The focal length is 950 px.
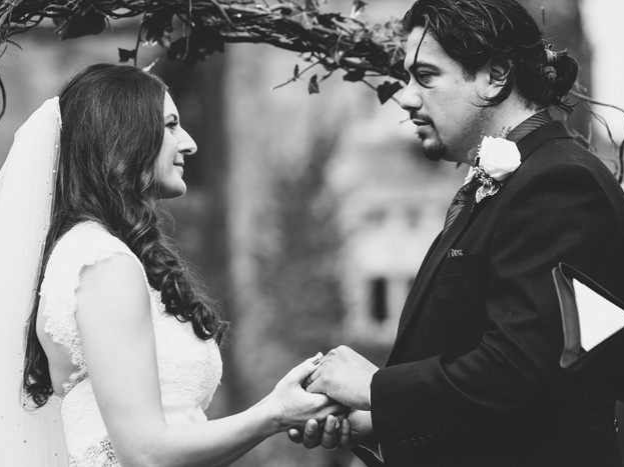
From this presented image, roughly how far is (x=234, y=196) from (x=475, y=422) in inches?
648

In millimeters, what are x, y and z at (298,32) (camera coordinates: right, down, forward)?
(-57, -880, 4160)

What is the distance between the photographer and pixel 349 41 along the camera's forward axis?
424 cm

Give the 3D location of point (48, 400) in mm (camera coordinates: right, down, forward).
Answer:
(-972, 617, 3515)

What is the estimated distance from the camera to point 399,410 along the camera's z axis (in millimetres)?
3009

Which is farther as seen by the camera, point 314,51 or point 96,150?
point 314,51

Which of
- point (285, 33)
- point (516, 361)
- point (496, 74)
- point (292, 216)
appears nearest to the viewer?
point (516, 361)

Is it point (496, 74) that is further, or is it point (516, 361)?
point (496, 74)

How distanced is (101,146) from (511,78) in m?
1.47

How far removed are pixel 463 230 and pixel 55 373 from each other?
4.88ft

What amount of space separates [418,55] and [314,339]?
13.6 m

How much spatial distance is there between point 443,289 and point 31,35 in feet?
59.8

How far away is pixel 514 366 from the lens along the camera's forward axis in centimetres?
280

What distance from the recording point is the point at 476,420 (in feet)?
9.52

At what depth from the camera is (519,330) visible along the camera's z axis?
2.80 metres

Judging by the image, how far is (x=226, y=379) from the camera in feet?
56.3

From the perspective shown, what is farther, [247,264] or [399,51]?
[247,264]

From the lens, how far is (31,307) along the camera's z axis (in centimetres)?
341

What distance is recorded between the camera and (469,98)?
3344 millimetres

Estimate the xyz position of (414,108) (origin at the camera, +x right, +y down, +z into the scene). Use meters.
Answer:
(0.37, -0.45, 3.43)

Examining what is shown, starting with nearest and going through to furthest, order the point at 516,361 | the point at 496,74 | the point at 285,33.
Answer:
the point at 516,361 → the point at 496,74 → the point at 285,33

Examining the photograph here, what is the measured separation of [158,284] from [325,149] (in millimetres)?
14648

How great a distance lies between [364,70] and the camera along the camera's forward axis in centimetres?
434
